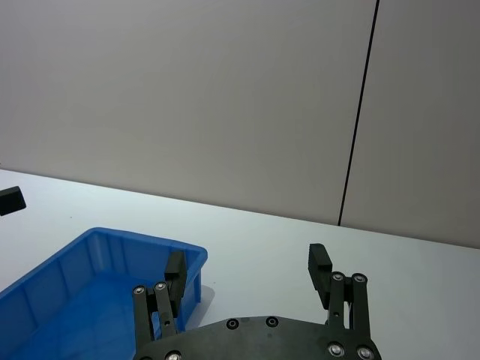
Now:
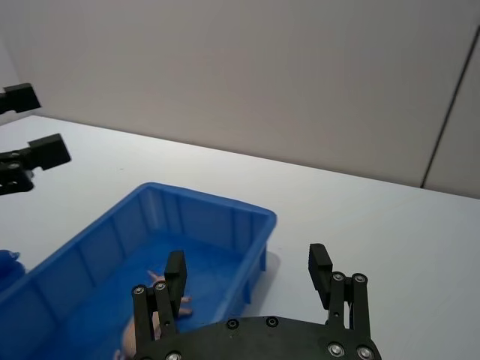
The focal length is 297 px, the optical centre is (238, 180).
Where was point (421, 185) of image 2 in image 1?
[338, 223]
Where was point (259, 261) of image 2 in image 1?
[194, 293]
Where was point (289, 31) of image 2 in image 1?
[221, 99]
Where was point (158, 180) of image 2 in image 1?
[103, 225]
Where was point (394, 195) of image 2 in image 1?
[314, 232]
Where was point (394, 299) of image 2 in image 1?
[307, 318]
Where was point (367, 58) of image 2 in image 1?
[284, 122]
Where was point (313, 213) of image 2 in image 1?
[245, 250]
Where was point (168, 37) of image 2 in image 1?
[119, 99]
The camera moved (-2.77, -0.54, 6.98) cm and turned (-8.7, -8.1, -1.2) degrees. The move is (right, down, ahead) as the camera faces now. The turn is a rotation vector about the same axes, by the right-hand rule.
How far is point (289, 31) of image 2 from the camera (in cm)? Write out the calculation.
Match in image 1: (221, 99)
Lens distortion: small
Corrected for the turn = (221, 99) rotated by (8.7, 8.1, 1.2) degrees = (266, 48)
Shift in x = 266 - 289 = -23 px
Pixels from centre = 266 - 238 = 28 px
Depth = (focal length × move right - pixels from centre × move ahead) / shift = (297 × (-2.77) - 28 × 6.98) / (-23) = (-822.69 - 195.44) / (-23) = -1018.13 / (-23) = 44.3 cm
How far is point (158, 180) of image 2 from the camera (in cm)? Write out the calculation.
Match in image 1: (103, 225)
Lens distortion: small
Corrected for the turn = (103, 225) rotated by (8.7, 8.1, 1.2) degrees = (152, 176)
Shift in x = 152 - 158 = -6 px, too small to triangulate
Estimated depth ≈ 50.9 cm
